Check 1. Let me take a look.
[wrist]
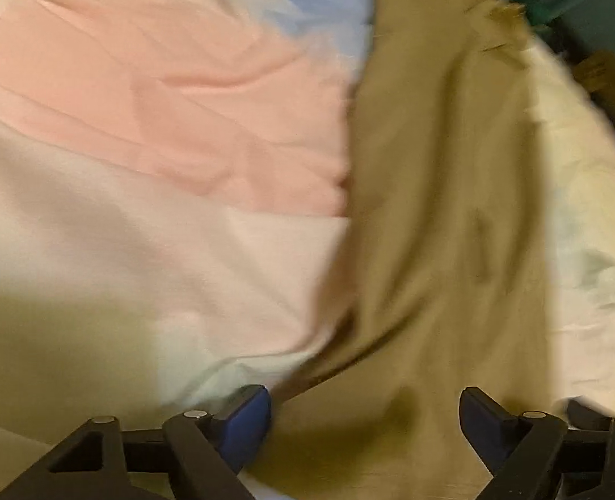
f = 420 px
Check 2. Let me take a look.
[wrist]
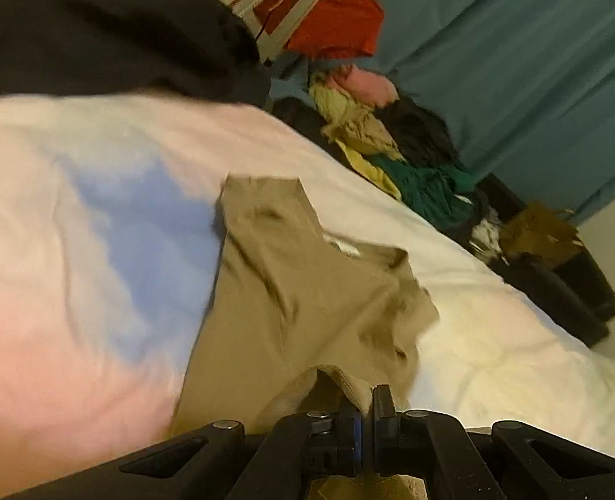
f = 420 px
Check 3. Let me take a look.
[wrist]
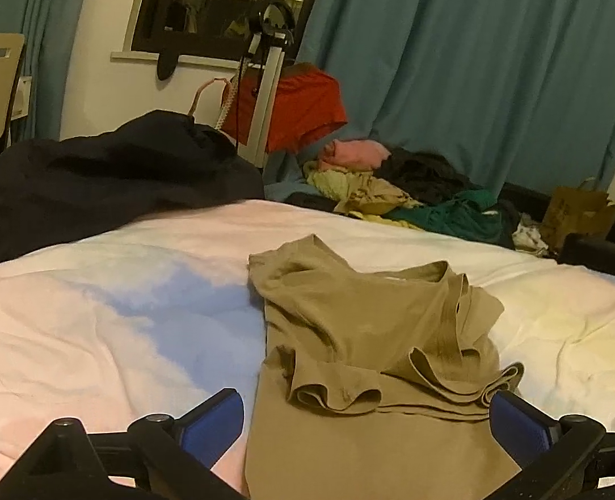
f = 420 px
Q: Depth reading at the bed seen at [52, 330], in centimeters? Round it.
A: 33 cm
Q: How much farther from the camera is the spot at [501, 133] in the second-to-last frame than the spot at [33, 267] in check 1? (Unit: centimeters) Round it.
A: 151 cm
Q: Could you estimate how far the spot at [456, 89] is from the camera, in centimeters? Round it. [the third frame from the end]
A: 31 cm
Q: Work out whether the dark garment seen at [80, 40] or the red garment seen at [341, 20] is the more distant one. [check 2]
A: The red garment
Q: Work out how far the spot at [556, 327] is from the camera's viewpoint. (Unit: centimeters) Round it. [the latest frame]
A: 55 cm
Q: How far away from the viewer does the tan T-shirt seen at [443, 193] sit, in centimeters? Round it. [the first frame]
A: 25 cm
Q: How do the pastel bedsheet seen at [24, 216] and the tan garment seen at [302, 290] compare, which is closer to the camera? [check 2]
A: The pastel bedsheet
